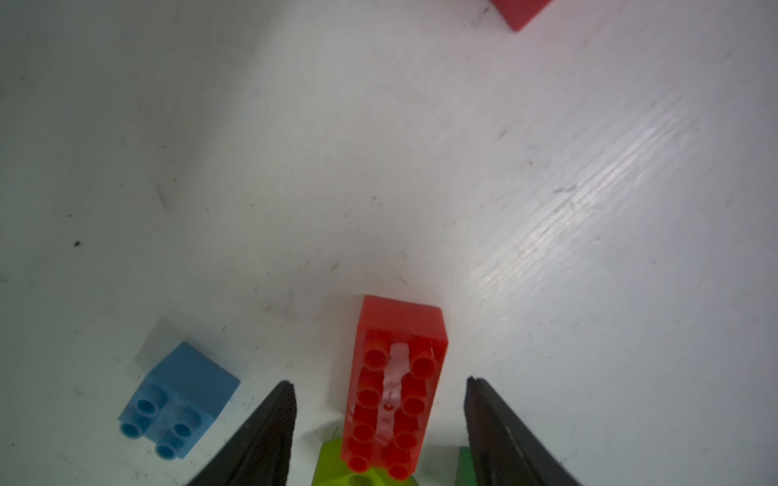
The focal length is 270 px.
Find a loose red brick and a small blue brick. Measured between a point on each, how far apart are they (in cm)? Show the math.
Loose red brick: at (398, 391), depth ≈ 9.9 cm
Small blue brick: at (179, 399), depth ≈ 10.8 cm
Offset in the image plane ≈ 8.6 cm
Depth offset = 10.8 - 9.9 = 0.9 cm
Distance = √(offset in the image plane² + depth offset²) = √(8.6² + 0.9²) = 8.6 cm
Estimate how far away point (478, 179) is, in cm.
9.3
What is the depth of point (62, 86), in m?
0.094
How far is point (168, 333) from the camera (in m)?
0.122
